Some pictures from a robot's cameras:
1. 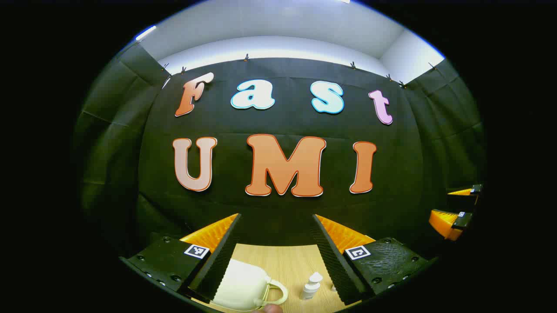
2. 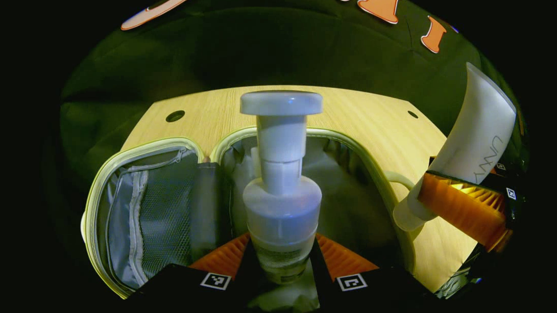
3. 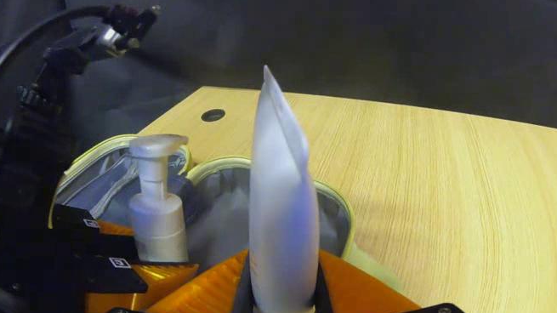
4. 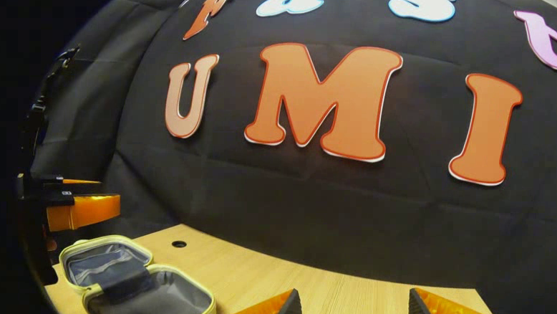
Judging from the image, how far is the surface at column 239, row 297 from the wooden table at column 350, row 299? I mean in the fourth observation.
Around 10.7 in, point to point.
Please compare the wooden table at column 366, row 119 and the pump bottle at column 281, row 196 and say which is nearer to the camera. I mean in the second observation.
That's the pump bottle.
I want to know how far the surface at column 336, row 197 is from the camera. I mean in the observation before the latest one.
I'd say 10.8 in.
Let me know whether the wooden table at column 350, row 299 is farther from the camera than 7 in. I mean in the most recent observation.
yes
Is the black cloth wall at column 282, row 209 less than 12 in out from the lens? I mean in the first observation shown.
no
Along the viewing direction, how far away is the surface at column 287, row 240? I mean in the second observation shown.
The depth is 3.3 in.
